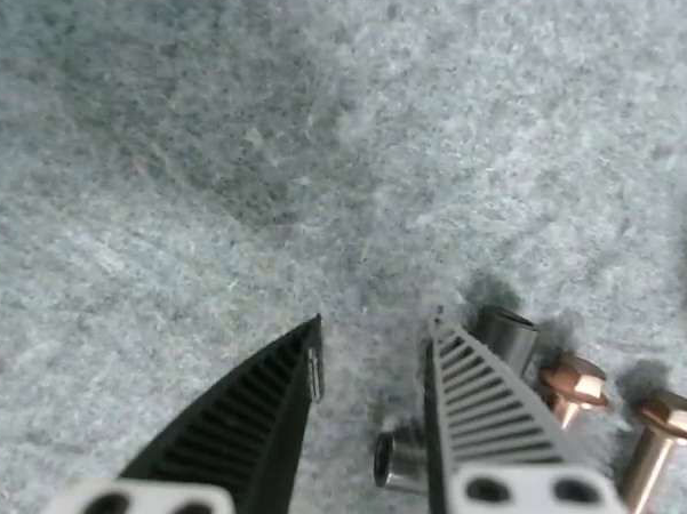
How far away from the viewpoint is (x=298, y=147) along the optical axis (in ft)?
0.474

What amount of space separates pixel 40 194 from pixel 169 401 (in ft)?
0.225

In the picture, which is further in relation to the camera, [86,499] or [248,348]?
[248,348]

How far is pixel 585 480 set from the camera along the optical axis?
7.5 centimetres

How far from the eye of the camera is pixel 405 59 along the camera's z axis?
0.142 m

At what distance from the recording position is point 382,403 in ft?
0.522

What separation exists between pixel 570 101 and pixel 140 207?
0.411 ft

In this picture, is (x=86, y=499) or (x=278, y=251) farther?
(x=278, y=251)

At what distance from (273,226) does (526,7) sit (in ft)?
0.304

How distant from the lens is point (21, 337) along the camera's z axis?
14.8cm

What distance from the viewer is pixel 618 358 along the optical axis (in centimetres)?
16.2

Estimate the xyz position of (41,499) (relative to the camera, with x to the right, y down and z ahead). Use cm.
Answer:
(-9.1, 7.3, 15.6)

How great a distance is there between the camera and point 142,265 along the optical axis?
0.147 meters

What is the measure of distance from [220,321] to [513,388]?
3.42 inches

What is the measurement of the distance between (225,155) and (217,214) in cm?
1.6

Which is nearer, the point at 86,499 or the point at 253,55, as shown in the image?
the point at 86,499

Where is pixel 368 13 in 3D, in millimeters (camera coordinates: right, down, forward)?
(7, -66, 140)

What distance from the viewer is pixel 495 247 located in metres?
0.153

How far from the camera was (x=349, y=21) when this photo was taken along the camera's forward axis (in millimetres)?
140

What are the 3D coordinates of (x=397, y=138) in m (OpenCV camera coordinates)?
(0.015, -0.033, 0.146)

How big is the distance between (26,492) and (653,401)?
0.192 m
